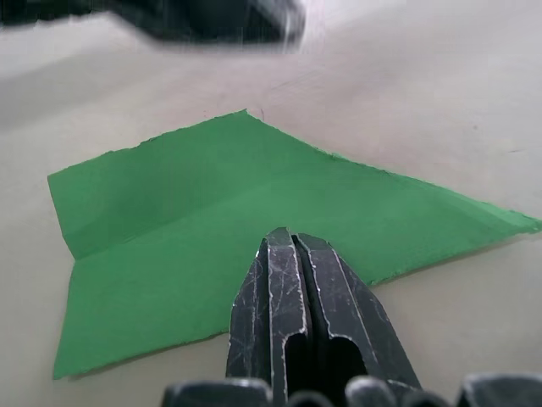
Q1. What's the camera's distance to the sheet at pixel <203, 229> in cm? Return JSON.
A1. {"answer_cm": 12.0}

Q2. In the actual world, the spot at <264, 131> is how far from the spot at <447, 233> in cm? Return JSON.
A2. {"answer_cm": 9.0}

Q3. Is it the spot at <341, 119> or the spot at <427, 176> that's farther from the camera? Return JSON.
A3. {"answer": "spot at <341, 119>"}

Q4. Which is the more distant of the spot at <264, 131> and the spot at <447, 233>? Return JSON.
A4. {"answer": "spot at <264, 131>"}

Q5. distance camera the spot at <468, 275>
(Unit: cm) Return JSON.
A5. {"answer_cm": 9.5}

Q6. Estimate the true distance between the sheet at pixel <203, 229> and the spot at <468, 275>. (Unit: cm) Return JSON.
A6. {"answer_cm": 8.6}

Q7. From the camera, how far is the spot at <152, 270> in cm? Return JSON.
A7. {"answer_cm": 11.3}

